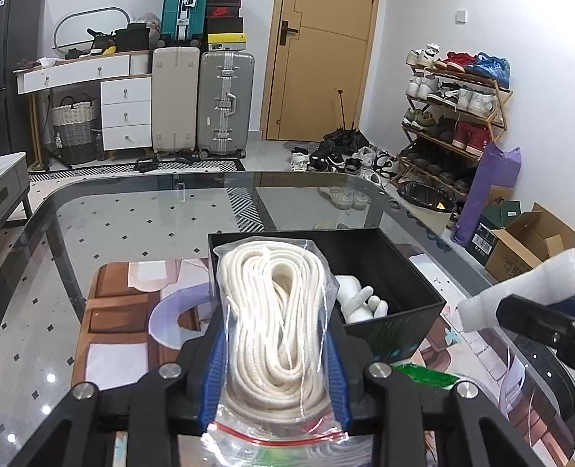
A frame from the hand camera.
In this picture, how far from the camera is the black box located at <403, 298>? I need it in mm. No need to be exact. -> 260 mm
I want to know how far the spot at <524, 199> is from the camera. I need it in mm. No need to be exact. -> 1215 mm
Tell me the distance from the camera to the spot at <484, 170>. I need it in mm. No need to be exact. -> 1232 mm
